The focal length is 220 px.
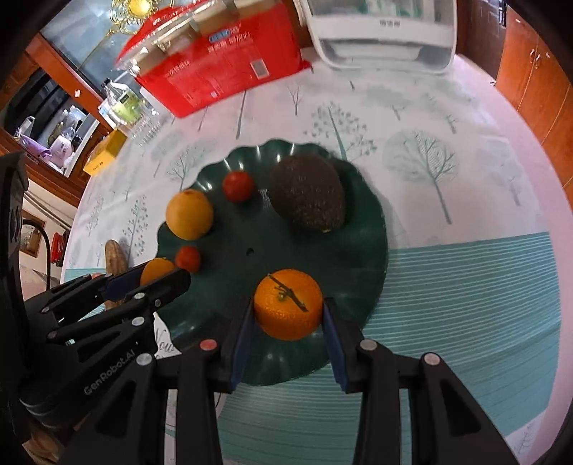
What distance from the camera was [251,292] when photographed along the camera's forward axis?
0.194 meters

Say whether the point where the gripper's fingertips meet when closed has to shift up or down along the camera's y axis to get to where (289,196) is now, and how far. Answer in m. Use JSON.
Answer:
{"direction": "up", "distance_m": 0.074}

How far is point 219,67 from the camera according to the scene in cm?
26.9

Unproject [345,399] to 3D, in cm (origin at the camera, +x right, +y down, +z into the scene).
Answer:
(4.9, 13.1, 14.8)

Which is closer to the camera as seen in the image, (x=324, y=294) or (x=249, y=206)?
(x=324, y=294)

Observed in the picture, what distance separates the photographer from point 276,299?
0.357ft

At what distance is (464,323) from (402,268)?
0.268 feet

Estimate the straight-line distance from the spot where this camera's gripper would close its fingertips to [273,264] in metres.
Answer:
0.072

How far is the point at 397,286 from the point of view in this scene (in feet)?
0.549

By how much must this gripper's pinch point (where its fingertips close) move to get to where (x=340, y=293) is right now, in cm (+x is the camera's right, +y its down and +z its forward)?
(4.0, 0.0, 3.4)

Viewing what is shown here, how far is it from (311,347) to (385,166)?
19.0 cm

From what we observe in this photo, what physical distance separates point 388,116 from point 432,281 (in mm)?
209

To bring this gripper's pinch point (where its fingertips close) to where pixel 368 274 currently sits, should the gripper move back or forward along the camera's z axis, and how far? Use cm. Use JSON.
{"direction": "forward", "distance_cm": 2.6}

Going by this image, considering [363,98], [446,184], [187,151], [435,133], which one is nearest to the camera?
[446,184]

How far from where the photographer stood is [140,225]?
0.290 m

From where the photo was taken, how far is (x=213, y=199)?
240 millimetres

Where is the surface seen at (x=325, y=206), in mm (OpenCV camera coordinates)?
(28, -30, 159)

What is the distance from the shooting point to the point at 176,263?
0.209 meters

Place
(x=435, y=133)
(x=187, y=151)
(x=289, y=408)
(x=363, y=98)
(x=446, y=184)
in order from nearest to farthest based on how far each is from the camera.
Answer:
(x=289, y=408), (x=446, y=184), (x=435, y=133), (x=363, y=98), (x=187, y=151)

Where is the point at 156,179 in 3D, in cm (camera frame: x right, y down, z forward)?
(-22.7, -11.5, 31.7)

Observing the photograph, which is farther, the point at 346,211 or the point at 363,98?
the point at 363,98

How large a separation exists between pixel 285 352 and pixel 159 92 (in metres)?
0.461

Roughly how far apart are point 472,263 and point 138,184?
0.509 m

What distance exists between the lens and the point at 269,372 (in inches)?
5.94

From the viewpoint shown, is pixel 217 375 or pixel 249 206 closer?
pixel 217 375

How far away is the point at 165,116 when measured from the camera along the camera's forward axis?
1.352ft

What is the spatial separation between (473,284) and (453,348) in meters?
0.060
